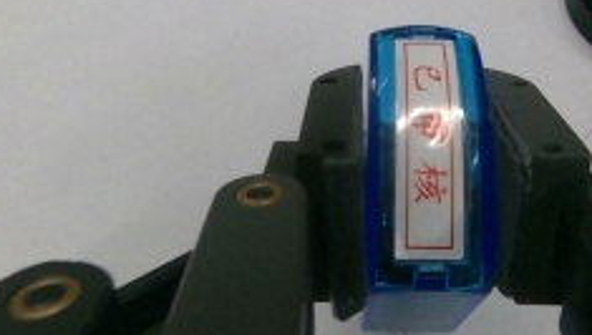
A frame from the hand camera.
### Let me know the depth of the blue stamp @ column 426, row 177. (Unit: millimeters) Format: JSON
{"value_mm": 85}

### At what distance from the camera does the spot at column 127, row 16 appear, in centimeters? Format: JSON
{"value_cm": 21.7}

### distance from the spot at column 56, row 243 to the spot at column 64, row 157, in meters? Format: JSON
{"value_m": 0.030}

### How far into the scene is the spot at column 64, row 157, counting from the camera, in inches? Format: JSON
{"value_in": 7.5}

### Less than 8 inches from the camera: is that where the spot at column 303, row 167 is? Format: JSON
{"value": true}

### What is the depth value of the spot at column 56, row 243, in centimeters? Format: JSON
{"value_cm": 17.7}

